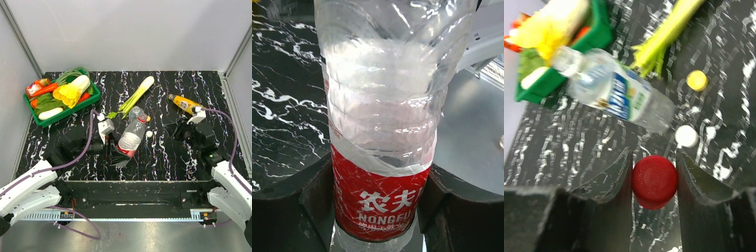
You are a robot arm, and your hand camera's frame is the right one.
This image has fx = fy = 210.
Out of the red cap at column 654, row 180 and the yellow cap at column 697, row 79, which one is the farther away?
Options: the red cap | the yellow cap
the yellow cap
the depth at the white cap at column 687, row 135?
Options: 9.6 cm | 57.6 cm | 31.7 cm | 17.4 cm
31.7 cm
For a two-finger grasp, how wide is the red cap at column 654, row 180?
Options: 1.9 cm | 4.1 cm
1.9 cm
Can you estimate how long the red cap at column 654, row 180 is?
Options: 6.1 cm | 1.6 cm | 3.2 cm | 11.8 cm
3.2 cm
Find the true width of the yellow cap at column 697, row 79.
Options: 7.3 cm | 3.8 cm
3.8 cm
